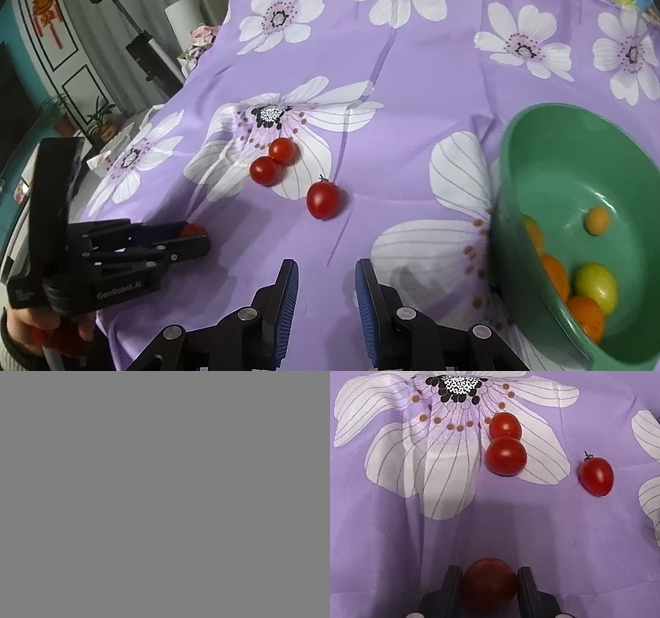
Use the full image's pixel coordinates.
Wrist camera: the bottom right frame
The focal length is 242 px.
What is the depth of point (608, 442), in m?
0.211
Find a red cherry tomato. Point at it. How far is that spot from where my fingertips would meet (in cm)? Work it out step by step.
Where the fingertips would meet: pixel (492, 575), depth ~ 13.1 cm
Red cherry tomato: pixel (488, 583), depth ~ 10.7 cm
Ahead = object depth - fingertip depth = 10.7 - 13.1 = -2.4 cm
Right of the fingertips ~ -0.2 cm
Down from the fingertips ~ -0.2 cm
Straight-line distance = sqrt(ahead**2 + right**2 + down**2) = sqrt((-2.4)**2 + (-0.2)**2 + (-0.2)**2) = 2.4 cm
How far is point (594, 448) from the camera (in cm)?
20.7
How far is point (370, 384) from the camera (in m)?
0.155
